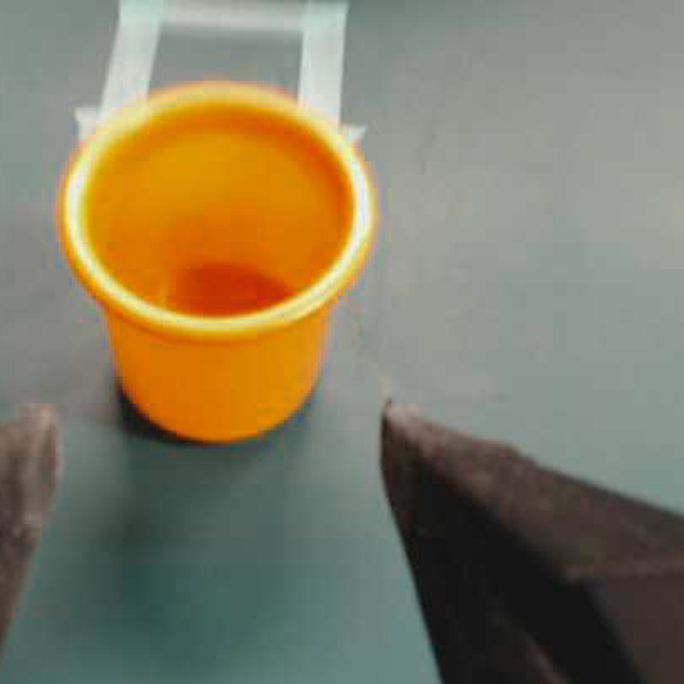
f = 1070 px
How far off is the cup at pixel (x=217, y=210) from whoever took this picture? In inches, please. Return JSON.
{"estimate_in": 9.1}
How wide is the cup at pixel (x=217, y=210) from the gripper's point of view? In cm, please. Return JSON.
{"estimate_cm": 5.3}
